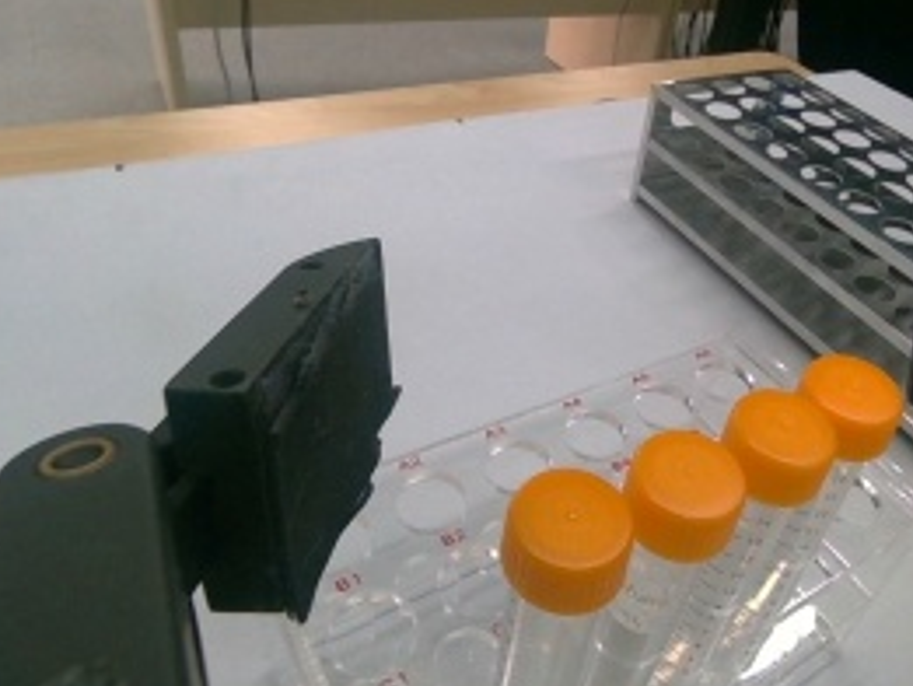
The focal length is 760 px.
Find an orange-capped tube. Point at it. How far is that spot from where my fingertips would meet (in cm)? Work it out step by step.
Where the fingertips would meet: pixel (641, 289), depth ≈ 11.2 cm
Orange-capped tube: pixel (571, 530), depth ≈ 11.8 cm
Forward = object depth - fingertip depth = 11.8 - 11.2 = 0.6 cm
Right of the fingertips ≈ -1.0 cm
Down from the fingertips ≈ 3.8 cm
Distance = √(forward² + right² + down²) = √(0.6² + (-1.0)² + 3.8²) = 4.0 cm
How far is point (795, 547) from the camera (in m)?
0.174
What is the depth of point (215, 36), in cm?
157.2
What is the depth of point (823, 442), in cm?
14.1
